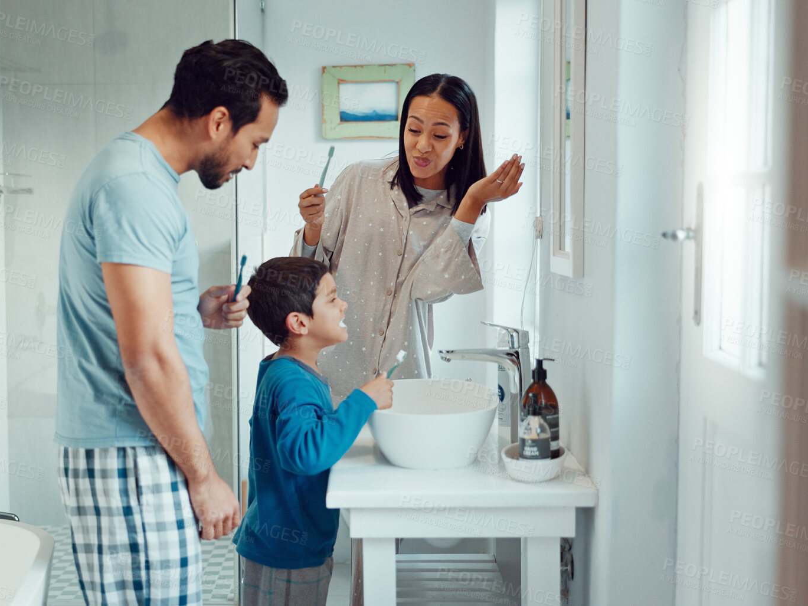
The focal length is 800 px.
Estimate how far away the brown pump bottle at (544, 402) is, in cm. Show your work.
Opposite edges: (551, 359), (551, 457)
Real span: about 16.2 cm
Span in the image = 457 - 359 = 98 px
Distance = focal length * real span / span in the image = 800 * 16.2 / 98 = 132.2 cm
